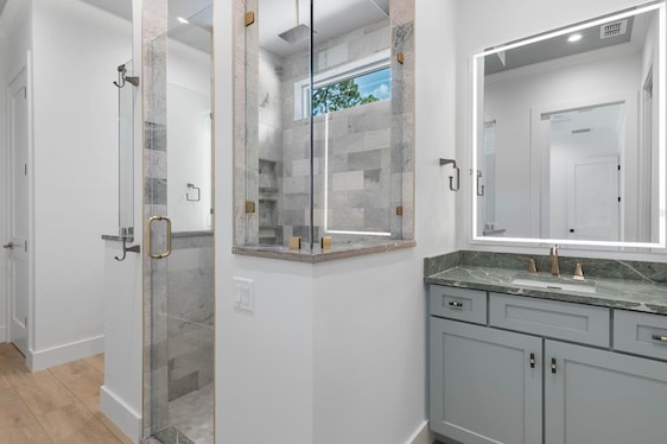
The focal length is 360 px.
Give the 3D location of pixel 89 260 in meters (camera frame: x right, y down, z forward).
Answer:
(-2.21, 0.35, 3.18)

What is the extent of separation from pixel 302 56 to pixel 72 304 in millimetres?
2970

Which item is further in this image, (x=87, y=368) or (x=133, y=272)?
(x=87, y=368)

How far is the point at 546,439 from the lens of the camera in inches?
67.1

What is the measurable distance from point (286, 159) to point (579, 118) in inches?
66.8

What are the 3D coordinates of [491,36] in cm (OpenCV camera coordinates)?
(101, -118, 229)

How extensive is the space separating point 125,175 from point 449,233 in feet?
6.64

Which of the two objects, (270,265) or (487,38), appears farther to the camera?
(487,38)

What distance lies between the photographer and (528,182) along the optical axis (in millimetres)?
2256

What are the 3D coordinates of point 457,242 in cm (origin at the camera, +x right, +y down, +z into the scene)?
(82, 14, 243)

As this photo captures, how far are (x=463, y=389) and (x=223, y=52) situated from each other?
2.01 meters

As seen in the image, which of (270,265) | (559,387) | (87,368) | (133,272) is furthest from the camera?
(87,368)

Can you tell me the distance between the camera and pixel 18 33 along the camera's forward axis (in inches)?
123

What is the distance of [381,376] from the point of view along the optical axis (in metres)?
1.60

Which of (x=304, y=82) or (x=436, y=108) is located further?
(x=436, y=108)

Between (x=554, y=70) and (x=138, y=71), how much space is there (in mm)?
2392

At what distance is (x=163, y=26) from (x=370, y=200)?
1.56 m

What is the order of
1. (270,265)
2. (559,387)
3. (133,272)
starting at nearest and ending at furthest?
(270,265) → (559,387) → (133,272)

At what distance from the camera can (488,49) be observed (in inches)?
90.5

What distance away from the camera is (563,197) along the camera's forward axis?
84.2 inches

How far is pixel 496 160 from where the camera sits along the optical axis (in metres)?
2.33

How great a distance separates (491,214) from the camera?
2.34 metres

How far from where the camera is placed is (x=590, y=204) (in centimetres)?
206
